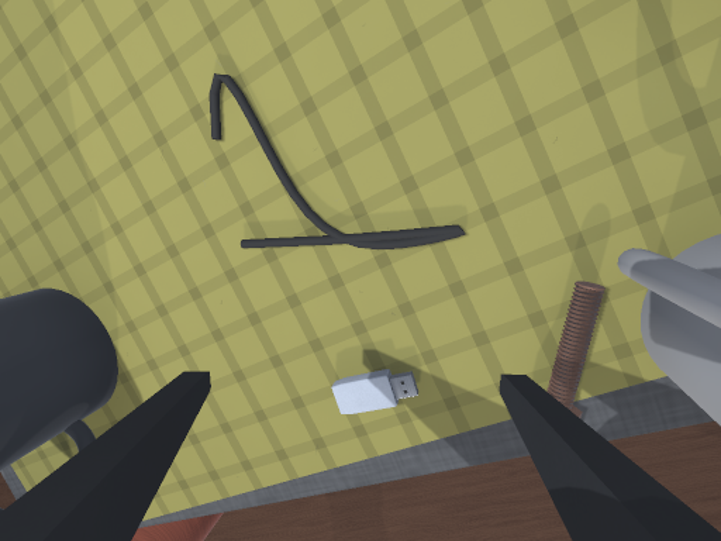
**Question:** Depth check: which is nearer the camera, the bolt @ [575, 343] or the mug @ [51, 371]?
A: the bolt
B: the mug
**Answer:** A: the bolt

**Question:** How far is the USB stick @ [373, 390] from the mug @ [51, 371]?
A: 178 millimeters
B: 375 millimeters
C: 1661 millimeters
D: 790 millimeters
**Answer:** A: 178 millimeters

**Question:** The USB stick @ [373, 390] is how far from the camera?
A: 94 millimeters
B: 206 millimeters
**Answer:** B: 206 millimeters

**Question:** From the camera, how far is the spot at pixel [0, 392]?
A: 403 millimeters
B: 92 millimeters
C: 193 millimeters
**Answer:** C: 193 millimeters

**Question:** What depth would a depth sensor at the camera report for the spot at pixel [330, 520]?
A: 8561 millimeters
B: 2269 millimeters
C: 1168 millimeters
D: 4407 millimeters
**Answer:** C: 1168 millimeters

